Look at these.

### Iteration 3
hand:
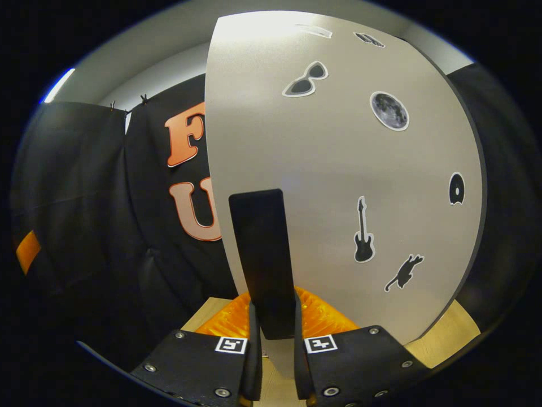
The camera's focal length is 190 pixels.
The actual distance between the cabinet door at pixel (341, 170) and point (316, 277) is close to 12.1cm.
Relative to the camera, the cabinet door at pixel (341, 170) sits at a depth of 15.0cm.
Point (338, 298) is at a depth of 16.5cm.

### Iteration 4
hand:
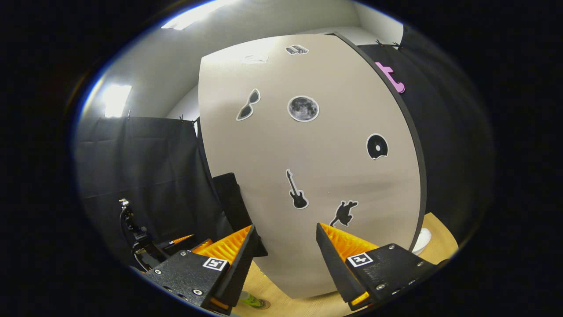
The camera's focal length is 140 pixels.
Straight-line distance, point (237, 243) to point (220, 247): 1.8cm.
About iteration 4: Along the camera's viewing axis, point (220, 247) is 8.2cm out.
